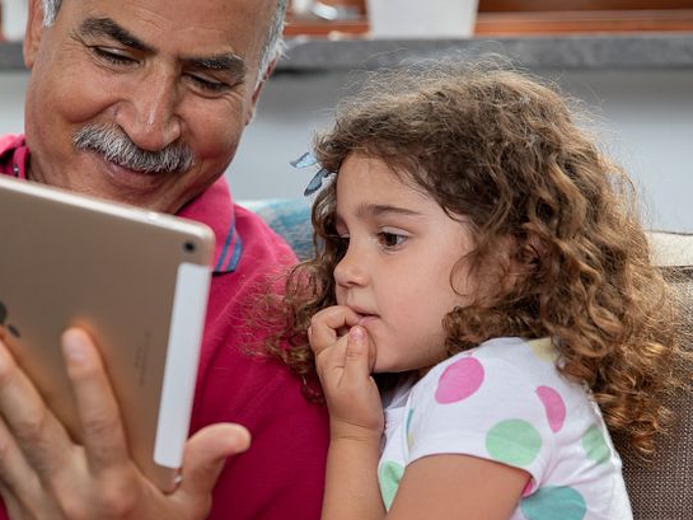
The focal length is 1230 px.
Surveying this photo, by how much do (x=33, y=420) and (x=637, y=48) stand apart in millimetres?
1414

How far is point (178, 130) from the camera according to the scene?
146 cm

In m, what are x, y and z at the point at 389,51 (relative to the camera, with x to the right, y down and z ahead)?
(0.07, -0.35, 2.08)

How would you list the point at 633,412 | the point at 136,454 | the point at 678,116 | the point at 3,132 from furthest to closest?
the point at 3,132 → the point at 678,116 → the point at 633,412 → the point at 136,454

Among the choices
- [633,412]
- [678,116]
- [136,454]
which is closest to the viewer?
[136,454]

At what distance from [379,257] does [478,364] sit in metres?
0.15

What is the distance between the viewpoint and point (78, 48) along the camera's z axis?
146 cm

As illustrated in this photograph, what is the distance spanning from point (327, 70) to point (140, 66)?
0.85 meters

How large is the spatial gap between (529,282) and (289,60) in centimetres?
106

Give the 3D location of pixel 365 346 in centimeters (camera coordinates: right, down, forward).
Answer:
(2, 9, 124)

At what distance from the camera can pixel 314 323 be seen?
4.22ft

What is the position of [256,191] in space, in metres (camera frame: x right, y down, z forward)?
(-0.17, -0.13, 2.33)

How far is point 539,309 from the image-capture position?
1227mm

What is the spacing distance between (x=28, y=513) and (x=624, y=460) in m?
0.61

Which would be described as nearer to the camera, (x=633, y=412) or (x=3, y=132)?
(x=633, y=412)

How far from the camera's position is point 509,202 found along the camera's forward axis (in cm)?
123

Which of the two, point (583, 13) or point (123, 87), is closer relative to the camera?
point (123, 87)

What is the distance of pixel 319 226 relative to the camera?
1387 mm

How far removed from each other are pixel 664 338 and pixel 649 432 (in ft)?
0.32

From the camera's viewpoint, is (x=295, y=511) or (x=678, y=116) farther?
(x=678, y=116)

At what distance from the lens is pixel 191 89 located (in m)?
1.47

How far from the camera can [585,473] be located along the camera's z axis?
1.17 metres

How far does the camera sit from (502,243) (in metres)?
1.24
